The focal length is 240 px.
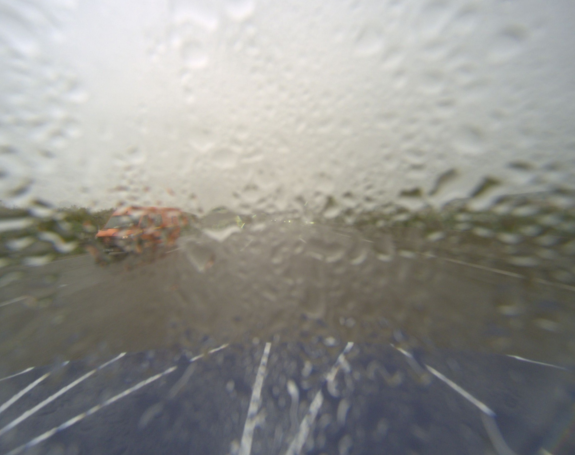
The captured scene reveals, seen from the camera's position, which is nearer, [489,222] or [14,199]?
[489,222]

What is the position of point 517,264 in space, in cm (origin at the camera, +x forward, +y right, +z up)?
(723, 627, -101)

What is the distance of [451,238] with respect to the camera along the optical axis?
9881mm

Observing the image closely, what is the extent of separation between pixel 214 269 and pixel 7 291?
17.8ft

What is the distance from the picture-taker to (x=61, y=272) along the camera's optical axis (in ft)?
27.0

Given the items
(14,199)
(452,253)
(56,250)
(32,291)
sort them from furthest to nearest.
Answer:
(14,199) → (56,250) → (452,253) → (32,291)

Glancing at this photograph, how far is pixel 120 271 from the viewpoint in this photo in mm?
8263

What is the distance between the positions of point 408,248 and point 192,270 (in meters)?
10.2

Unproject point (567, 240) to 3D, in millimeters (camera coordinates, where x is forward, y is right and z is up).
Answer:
(6643, 6913, -318)

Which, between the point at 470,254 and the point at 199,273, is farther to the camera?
the point at 470,254

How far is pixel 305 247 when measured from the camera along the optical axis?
13757mm

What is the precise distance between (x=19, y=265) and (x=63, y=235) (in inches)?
279

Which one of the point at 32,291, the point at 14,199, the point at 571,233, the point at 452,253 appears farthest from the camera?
the point at 14,199

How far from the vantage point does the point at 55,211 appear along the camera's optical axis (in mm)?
18334

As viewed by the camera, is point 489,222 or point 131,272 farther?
point 489,222

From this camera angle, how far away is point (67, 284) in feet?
21.4

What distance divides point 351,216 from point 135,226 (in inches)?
792

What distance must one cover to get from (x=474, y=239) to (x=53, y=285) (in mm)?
13311

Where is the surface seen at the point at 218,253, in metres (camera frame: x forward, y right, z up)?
(12.18, -3.61, -1.29)

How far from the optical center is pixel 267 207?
299 centimetres

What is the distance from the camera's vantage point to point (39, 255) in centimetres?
1106

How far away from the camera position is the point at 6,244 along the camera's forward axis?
12.5 metres

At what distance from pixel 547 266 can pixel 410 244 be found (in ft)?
19.6
